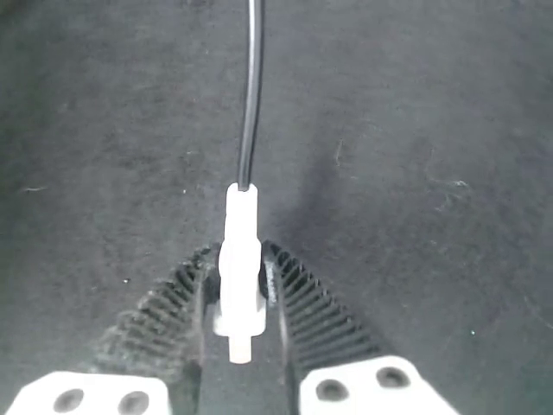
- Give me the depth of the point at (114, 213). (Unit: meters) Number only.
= 0.148
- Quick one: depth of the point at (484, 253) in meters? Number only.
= 0.151
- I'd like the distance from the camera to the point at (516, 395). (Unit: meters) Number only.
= 0.160
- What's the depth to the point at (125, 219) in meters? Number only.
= 0.148
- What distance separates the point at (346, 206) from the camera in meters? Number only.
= 0.148
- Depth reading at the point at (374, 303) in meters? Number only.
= 0.154
